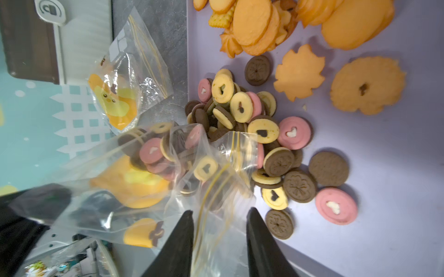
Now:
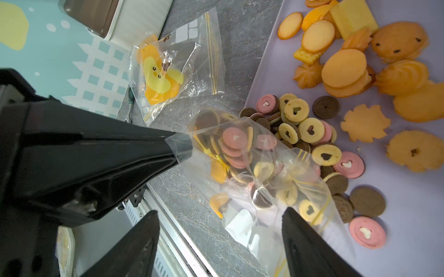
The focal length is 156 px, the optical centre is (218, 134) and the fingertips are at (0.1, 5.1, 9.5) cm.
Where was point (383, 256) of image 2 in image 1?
[359, 231]
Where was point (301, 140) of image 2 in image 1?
[236, 121]
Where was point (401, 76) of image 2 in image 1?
out of view
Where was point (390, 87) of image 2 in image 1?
[309, 14]
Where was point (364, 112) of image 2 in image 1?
[293, 61]
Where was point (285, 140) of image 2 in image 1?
[225, 126]
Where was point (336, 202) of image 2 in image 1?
[293, 180]
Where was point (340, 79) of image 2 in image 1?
[251, 32]
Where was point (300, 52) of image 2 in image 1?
[213, 17]
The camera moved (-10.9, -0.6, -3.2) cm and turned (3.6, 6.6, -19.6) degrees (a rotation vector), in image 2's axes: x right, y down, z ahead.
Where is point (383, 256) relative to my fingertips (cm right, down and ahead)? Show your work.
Match in image 1: (359, 231)
Lens distortion: small
Corrected for the turn = (359, 231) rotated by (-3.6, -6.6, 19.6) degrees = (296, 275)
Disparity in x = 296 - 383 = -87 px
Pixels from centre = 296 - 218 = 78 px
Depth = (focal length × move right - pixels from centre × move ahead) / disparity = (156 × (-10.9) - 78 × (-3.2)) / (-87) = (-1700.4 - (-249.6)) / (-87) = -1450.8 / (-87) = 16.7 cm
Right of the camera ≈ 17.8 cm
Down from the camera ≈ 12.3 cm
Offset = (right, down, depth) - fingertips = (17.8, 12.3, 16.7) - (0.1, 5.1, 9.5) = (17.7, 7.2, 7.2) cm
Between the fingers? no
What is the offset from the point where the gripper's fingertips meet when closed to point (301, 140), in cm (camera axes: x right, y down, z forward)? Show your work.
Match in image 1: (236, 121)
Lens distortion: small
Corrected for the turn = (236, 121) rotated by (-3.6, -6.6, 19.6) degrees = (220, 134)
Disparity in x = 220 - 301 = -81 px
Pixels from centre = 220 - 218 = 2 px
Depth = (focal length × move right - pixels from centre × move ahead) / disparity = (156 × (-10.9) - 2 × (-3.2)) / (-81) = (-1700.4 - (-6.4)) / (-81) = -1694 / (-81) = 20.9 cm
Right of the camera = (x - centre x) × depth / focal length = (301 - 218) × 20.9 / 156 = 11.1 cm
Down from the camera = (y - centre y) × depth / focal length = (140 - 134) × 20.9 / 156 = 0.8 cm
Offset = (right, down, depth) - fingertips = (11.1, 0.8, 20.9) - (0.1, 5.1, 9.5) = (11.0, -4.3, 11.4) cm
Between the fingers? no
